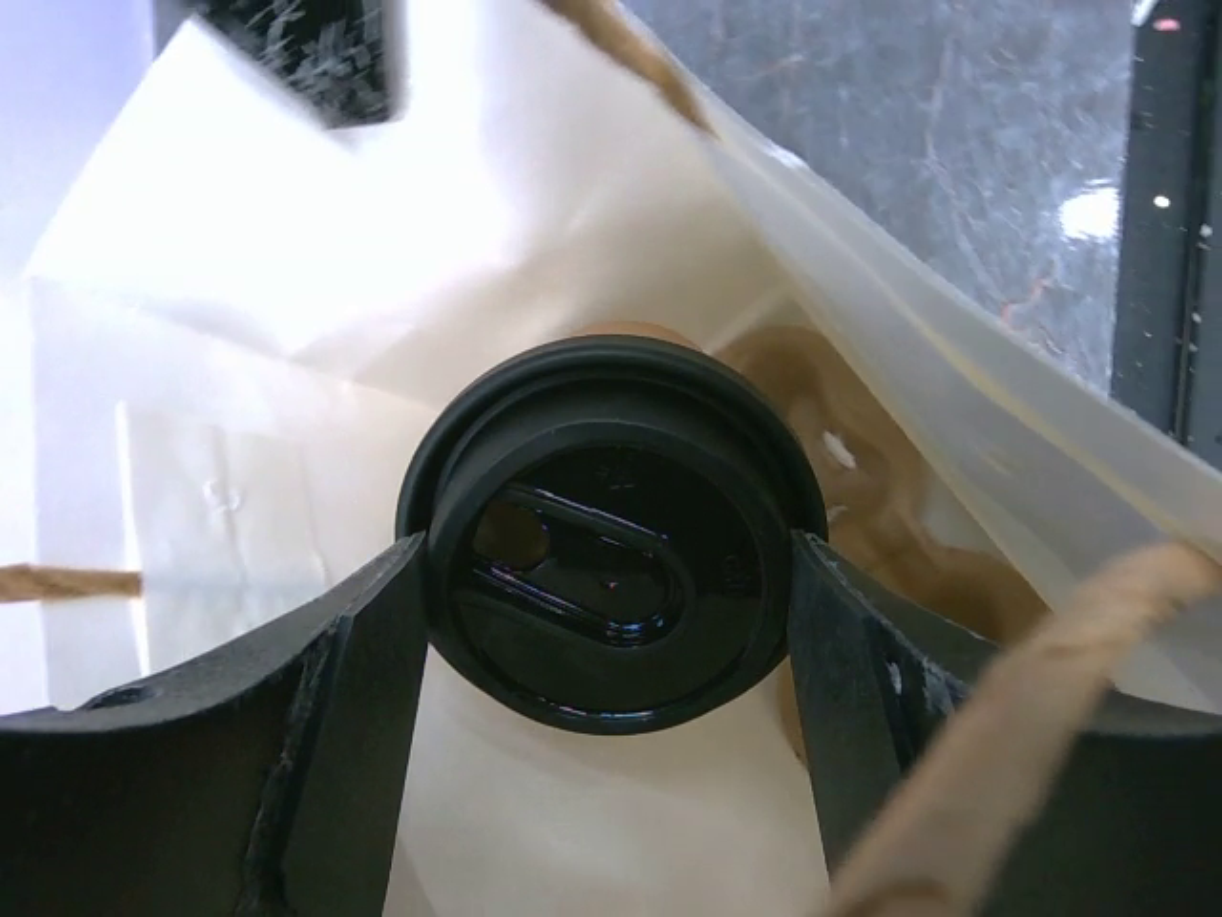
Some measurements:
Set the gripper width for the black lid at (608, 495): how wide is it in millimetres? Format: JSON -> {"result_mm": 75}
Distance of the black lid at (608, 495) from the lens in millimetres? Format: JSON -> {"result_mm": 137}
